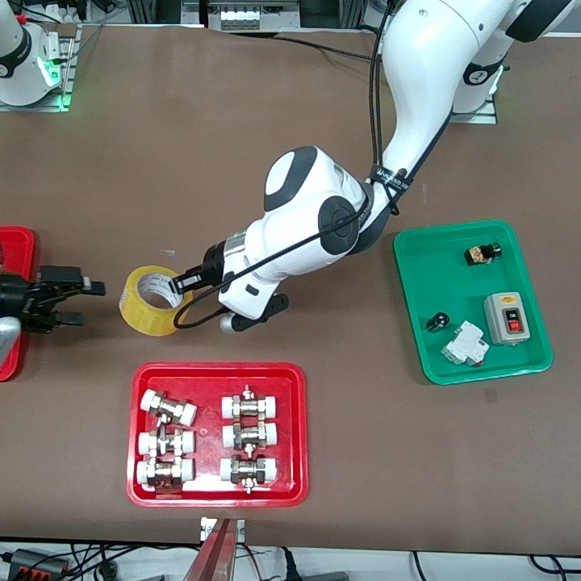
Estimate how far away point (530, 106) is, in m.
1.264
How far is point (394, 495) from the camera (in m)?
0.991
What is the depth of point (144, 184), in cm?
120.8
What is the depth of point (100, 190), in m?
1.198
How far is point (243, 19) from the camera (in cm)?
221.1
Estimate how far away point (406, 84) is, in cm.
65.4
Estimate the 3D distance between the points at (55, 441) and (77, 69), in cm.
89.1
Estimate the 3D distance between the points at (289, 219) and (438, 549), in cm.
70.5
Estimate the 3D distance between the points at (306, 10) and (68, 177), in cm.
167.6
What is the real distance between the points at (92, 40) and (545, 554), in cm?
149.3
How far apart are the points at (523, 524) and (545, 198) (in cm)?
69.4
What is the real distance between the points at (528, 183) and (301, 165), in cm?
79.3
